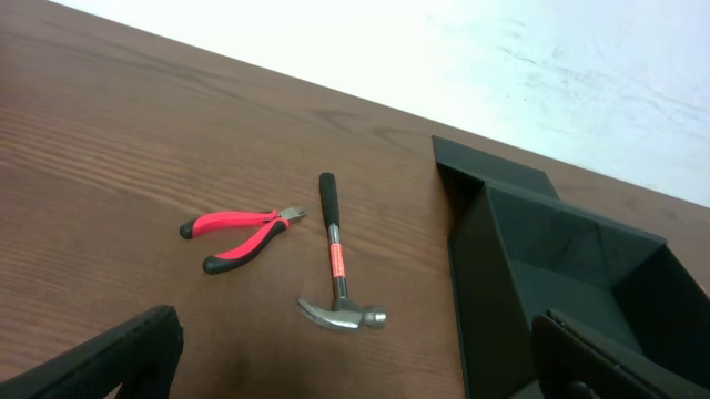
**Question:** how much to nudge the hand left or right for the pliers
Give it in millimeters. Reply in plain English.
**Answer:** Roughly 70 millimeters left for the pliers.

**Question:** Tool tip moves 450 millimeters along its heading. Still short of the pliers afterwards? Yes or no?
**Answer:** no

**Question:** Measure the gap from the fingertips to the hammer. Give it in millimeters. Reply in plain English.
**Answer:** That's about 178 millimeters.

